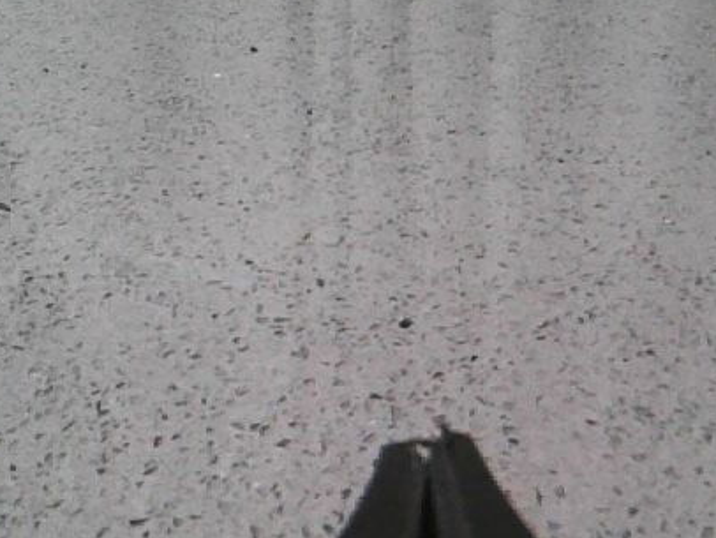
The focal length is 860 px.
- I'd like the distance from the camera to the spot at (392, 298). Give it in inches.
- 8.4 inches
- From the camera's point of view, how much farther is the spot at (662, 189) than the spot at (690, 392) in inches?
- 2.5 inches
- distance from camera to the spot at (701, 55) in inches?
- 12.5 inches
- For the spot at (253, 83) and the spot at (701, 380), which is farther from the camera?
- the spot at (253, 83)
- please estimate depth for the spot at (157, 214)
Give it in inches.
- 9.9 inches
